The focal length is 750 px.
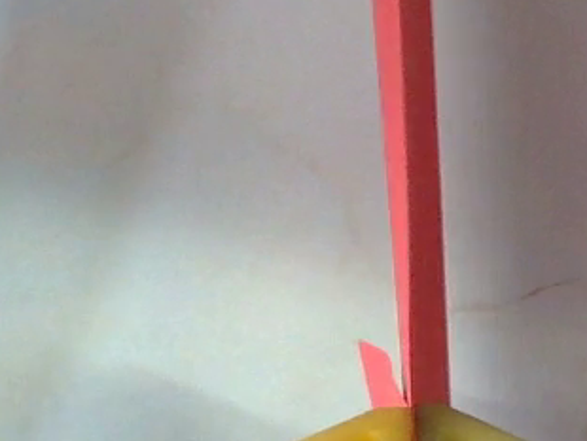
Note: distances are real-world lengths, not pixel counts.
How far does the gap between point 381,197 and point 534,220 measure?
48 mm

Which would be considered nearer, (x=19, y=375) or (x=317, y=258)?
(x=317, y=258)

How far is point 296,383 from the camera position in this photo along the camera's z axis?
0.786ft

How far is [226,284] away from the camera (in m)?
0.26

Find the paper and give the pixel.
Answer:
(404, 105)

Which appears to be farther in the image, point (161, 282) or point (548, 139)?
point (161, 282)

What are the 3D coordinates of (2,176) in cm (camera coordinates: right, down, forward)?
(-13.6, -2.1, 37.4)

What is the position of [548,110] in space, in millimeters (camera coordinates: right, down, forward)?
(60, -26, 169)

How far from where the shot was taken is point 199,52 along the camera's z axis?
0.26 metres

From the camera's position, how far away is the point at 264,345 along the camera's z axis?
0.818 feet

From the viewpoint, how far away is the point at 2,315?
38.5 centimetres

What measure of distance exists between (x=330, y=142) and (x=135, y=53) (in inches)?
4.16

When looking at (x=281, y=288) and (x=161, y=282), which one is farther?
(x=161, y=282)

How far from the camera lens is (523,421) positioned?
0.18m

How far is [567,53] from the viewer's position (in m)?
0.16

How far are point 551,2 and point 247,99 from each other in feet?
0.36

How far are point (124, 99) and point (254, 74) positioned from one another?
7.5 centimetres

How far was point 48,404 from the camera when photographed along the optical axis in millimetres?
358
